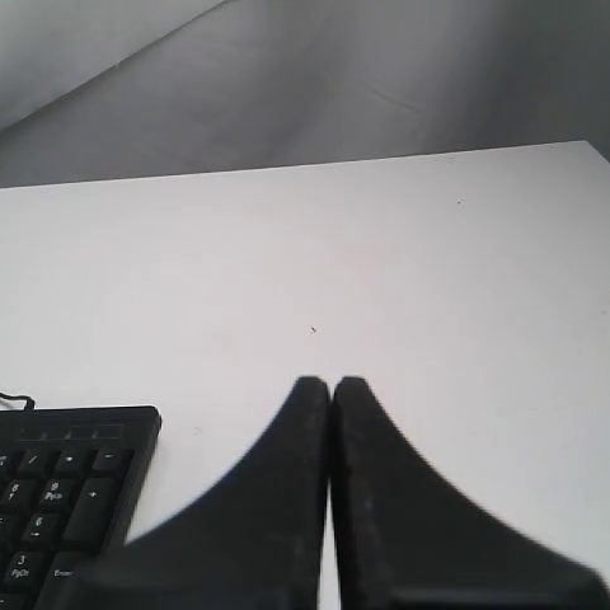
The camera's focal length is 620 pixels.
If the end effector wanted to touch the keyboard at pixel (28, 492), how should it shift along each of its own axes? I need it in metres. Move the gripper 0.139 metres to the left, 0.124 metres down and 0.145 metres forward.
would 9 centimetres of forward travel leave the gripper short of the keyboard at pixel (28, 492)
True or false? true
